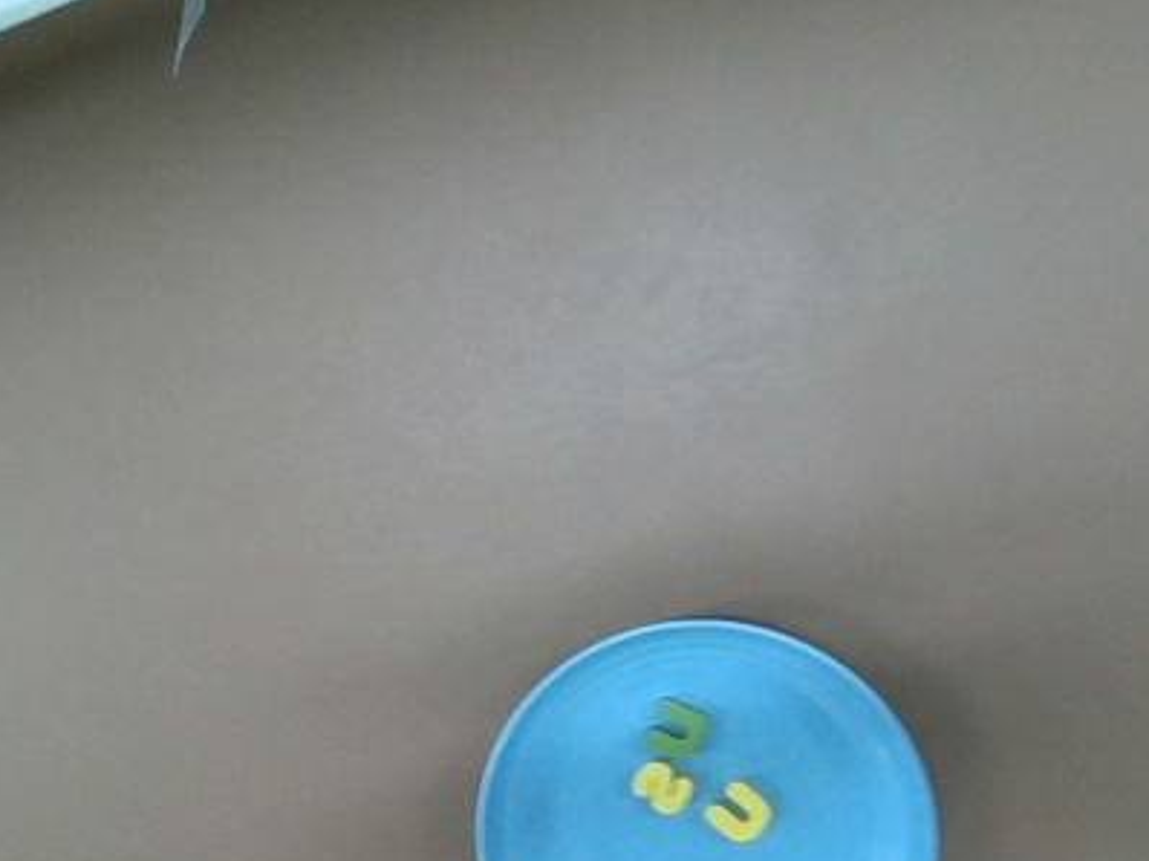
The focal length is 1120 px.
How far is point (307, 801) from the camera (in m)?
0.532
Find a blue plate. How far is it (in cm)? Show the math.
Position in the image: (708, 833)
Opposite edges: (477, 837), (936, 837)
Span in pixels = 936 - 477 = 459 px
Real span ≈ 19.7 cm
Distance from the camera = focal length * real span / span in pixels = 1120 * 19.7 / 459 = 48.1 cm
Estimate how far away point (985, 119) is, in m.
0.453
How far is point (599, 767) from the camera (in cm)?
50.4
